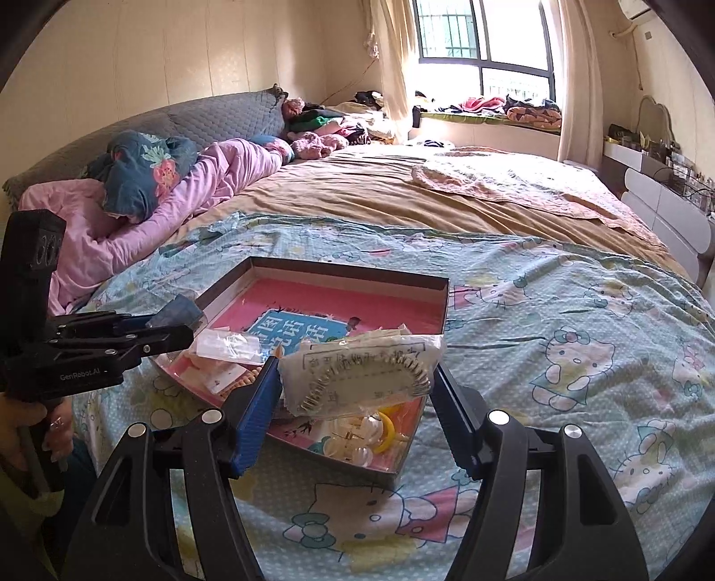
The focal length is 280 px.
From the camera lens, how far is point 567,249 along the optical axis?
1.287 ft

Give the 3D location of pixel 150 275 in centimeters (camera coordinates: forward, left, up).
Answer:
(48.7, 45.7, 4.1)

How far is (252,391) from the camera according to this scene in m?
0.09

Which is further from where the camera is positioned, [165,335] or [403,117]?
[403,117]

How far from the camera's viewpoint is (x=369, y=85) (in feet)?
7.19

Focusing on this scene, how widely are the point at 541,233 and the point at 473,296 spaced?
0.919ft

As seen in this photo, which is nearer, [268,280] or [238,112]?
[268,280]

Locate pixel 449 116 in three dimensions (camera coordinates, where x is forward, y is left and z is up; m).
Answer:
(2.193, -0.933, 1.756)

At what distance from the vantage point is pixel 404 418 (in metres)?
0.21

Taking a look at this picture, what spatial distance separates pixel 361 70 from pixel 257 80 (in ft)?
3.62

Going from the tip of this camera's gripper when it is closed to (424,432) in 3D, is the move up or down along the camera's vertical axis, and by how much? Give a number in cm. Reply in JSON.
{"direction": "down", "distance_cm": 7.8}

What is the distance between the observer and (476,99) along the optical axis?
85.04 inches

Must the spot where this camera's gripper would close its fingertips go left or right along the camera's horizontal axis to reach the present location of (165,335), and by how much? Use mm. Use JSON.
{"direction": "left", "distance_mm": 127}

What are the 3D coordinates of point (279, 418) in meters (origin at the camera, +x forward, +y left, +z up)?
(0.221, 0.068, -0.112)

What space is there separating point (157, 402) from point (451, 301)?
374mm

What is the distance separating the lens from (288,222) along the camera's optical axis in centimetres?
63.0

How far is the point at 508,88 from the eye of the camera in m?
2.08

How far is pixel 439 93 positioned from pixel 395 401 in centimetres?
339.5

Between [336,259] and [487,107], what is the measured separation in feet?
9.38

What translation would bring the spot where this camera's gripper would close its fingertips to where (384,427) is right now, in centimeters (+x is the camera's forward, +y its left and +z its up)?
(6.5, -2.2, -6.7)

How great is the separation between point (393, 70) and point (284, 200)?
2.20 metres

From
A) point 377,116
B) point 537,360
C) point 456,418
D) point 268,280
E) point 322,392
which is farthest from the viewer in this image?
point 377,116

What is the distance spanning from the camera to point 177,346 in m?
0.16

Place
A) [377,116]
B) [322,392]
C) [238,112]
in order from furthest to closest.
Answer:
1. [377,116]
2. [238,112]
3. [322,392]

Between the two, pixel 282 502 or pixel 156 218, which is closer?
pixel 282 502

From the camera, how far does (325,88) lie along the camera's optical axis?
2394 mm

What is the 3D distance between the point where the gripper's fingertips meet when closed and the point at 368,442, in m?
0.08
